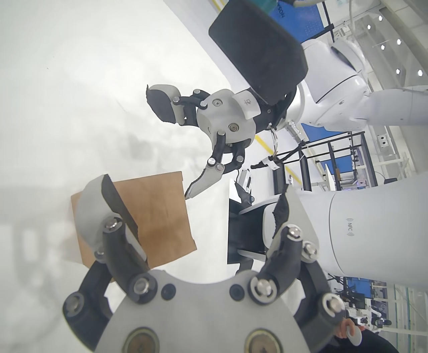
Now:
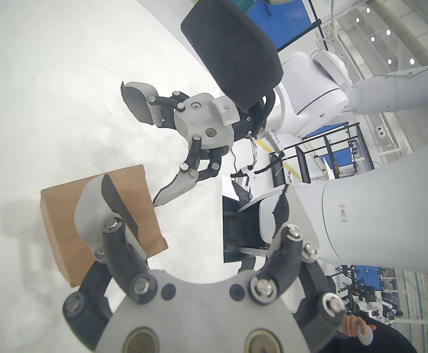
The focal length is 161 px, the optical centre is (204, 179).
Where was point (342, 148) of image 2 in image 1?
[344, 155]
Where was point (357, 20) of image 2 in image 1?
[369, 27]
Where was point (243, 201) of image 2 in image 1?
[245, 203]
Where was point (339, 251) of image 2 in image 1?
[342, 263]
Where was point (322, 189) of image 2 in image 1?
[330, 201]
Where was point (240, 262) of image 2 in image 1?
[238, 264]
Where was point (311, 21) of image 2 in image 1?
[324, 25]
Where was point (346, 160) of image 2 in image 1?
[347, 167]
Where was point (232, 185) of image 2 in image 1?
[235, 187]
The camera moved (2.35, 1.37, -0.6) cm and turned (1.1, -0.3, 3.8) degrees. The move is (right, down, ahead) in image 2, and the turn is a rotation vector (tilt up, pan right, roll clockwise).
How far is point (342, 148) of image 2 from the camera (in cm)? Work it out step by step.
Match in image 1: (344, 155)
Lens distortion: too large to triangulate
Depth by eye ≈ 375.0 cm
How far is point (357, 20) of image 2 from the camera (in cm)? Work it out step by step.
Match in image 1: (369, 27)
Lens distortion: too large to triangulate
Depth by eye ≈ 357.5 cm
